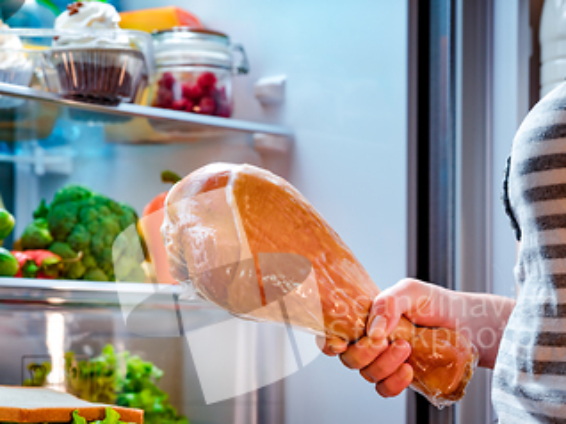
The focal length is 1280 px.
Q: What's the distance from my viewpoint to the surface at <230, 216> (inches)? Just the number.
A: 26.8
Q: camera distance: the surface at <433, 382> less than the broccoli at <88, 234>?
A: Yep.
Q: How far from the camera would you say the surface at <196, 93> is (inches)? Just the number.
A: 47.1
